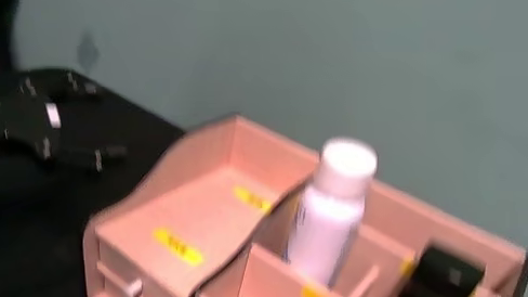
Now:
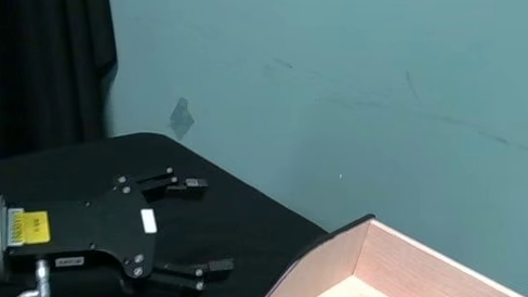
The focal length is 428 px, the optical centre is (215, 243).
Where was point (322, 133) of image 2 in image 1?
[213, 60]
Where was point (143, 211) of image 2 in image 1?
[47, 105]
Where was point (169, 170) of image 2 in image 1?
[69, 75]
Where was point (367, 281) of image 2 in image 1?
[238, 168]
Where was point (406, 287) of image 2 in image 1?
[264, 169]
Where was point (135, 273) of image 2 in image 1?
[44, 154]
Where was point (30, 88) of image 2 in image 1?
out of view
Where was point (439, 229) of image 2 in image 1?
[305, 138]
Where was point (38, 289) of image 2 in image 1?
out of view
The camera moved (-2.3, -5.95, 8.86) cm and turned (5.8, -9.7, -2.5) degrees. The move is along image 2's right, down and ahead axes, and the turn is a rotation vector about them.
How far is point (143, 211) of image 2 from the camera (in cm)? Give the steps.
In image 1: (47, 105)
Lens distortion: small
With the camera's turn undone = (47, 105) rotated by (-5.8, 9.7, 2.5) degrees = (134, 152)
Shift in y = 152 - 211 = -59 px
Pixels from centre = 152 - 243 = -91 px
Depth = (focal length * move down - pixels from centre * move ahead) / shift = (428 * (-5.95) - (-91) * 8.86) / (-59) = (-2546.6 - (-806.26)) / (-59) = -1740.34 / (-59) = 29.5 cm
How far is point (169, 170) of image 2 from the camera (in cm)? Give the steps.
In image 1: (69, 75)
Lens distortion: small
With the camera's turn undone = (69, 75) rotated by (-5.8, 9.7, 2.5) degrees = (156, 125)
Shift in y = 125 - 170 = -45 px
Pixels from centre = 125 - 243 = -118 px
Depth = (focal length * move down - pixels from centre * move ahead) / shift = (428 * (-5.95) - (-118) * 8.86) / (-45) = (-2546.6 - (-1045.48)) / (-45) = -1501.12 / (-45) = 33.4 cm
